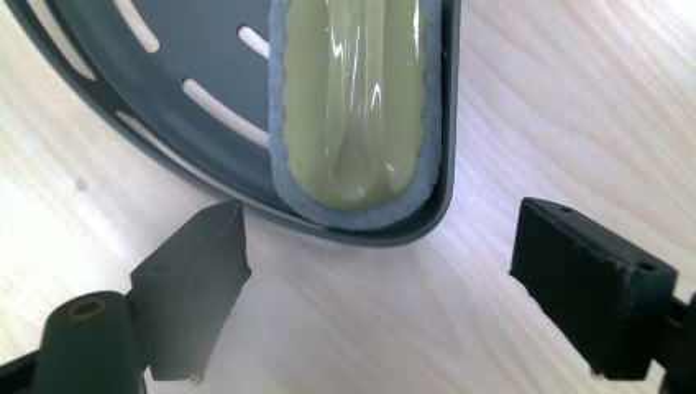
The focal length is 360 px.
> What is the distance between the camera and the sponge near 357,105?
Estimated at 14 centimeters.
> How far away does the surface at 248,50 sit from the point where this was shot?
I'd estimate 19 centimeters.
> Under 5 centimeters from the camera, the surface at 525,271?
No
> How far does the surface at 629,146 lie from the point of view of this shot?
Estimated at 19 centimeters.
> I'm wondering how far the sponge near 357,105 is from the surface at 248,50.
About 8 centimeters, straight-line.
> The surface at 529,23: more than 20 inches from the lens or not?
No
